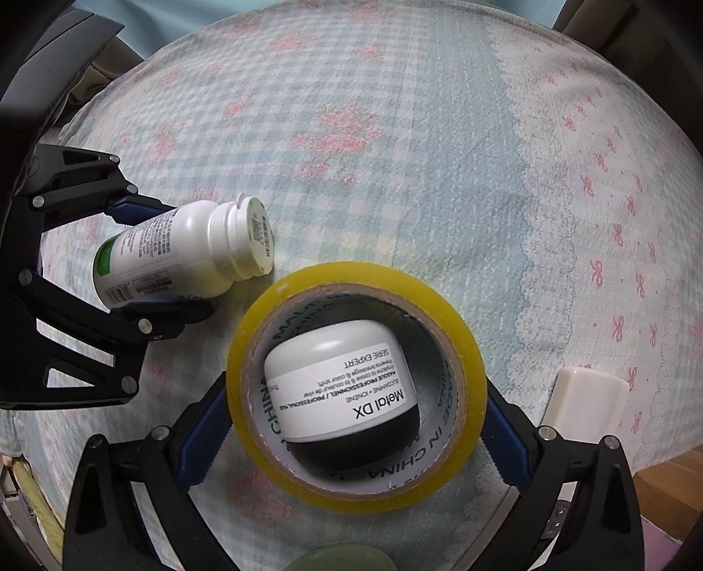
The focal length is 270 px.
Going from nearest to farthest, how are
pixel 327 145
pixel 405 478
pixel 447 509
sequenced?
1. pixel 405 478
2. pixel 447 509
3. pixel 327 145

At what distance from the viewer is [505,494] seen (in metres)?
0.097

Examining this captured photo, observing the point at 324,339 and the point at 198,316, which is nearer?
the point at 324,339

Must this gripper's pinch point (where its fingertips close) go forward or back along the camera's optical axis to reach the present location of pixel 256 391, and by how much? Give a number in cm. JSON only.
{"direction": "back", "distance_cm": 4.0}

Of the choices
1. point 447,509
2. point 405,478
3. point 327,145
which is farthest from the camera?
point 327,145

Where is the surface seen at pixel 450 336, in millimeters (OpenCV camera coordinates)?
(30, 12, 78)

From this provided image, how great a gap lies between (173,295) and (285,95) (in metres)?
0.149

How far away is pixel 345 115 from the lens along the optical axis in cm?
13.4

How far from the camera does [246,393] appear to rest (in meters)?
0.086

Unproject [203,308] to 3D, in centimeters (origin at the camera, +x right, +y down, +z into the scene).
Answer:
(-7.2, 0.5, 11.6)

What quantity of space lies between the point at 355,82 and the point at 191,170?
126 mm

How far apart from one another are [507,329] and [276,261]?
0.114 m

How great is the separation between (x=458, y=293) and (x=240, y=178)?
0.133m

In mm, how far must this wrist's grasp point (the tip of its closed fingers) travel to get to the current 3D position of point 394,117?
144

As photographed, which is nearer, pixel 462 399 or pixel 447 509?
pixel 462 399

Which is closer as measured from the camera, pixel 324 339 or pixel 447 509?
pixel 324 339

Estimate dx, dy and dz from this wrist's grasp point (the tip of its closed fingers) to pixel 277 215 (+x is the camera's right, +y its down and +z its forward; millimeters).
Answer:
(-39, -79, 1)

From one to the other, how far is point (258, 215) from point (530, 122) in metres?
0.178

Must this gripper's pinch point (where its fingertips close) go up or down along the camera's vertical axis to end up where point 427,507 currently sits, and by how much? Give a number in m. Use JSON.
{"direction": "down", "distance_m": 0.070}

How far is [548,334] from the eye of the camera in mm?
105

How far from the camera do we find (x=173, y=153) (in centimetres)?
15.1

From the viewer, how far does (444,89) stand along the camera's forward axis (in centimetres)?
13.0

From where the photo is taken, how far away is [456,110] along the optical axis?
127 mm

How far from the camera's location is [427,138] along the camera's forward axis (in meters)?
0.126

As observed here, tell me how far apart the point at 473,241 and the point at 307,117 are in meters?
0.121

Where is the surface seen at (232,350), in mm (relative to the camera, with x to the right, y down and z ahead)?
(-43, 18, 88)

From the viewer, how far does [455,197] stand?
12.0 cm
